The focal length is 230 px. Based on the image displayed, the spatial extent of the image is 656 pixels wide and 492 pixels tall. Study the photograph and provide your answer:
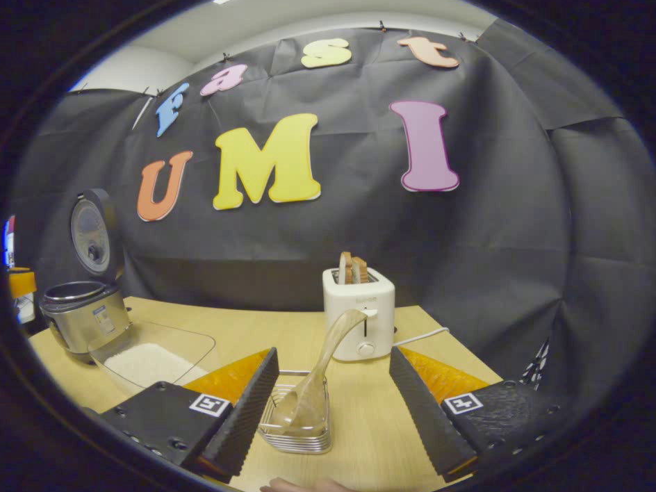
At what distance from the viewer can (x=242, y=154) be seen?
625 mm

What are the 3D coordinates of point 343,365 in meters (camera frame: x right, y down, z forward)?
(0.028, 0.233, 0.344)

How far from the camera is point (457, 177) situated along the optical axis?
49.8 cm

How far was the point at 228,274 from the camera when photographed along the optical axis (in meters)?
0.643

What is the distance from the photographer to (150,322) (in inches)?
19.11

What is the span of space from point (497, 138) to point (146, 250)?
4.167 ft

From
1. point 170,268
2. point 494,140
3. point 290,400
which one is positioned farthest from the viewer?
point 170,268

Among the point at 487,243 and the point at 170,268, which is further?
the point at 170,268

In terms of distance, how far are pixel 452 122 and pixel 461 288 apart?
1.724ft

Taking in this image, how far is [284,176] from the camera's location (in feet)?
1.957

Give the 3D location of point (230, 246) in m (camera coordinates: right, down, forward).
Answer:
(-0.287, -0.005, 0.632)

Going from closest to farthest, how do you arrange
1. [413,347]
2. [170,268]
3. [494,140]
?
1. [413,347]
2. [494,140]
3. [170,268]

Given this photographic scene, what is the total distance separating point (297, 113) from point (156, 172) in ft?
2.092

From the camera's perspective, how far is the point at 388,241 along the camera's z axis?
569 millimetres

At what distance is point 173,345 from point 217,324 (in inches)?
6.36

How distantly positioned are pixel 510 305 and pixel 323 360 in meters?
0.560

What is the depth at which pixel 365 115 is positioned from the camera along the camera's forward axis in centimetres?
54.7

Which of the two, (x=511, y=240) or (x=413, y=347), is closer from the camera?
(x=413, y=347)

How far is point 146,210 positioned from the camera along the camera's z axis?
0.701 meters

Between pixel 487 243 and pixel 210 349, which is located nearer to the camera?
pixel 210 349

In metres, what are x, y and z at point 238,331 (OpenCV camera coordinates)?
(-0.223, 0.234, 0.493)

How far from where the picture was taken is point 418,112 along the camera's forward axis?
0.484 metres

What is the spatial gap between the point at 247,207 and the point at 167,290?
19.45 inches
